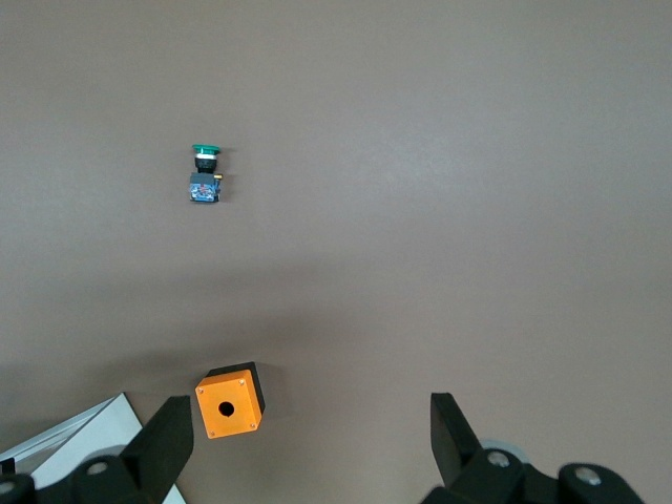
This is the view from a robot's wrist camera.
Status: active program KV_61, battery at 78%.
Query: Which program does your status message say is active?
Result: The active program is KV_61.
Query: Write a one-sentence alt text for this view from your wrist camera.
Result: A robot's dark gripper fingers reach in at the bottom of a view of a plain grey surface holding an orange box with a round hole and a small green-topped switch.
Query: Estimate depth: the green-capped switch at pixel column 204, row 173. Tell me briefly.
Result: 56.0 cm.
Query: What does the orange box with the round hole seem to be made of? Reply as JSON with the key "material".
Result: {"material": "plastic"}
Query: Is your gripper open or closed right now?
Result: It is open.
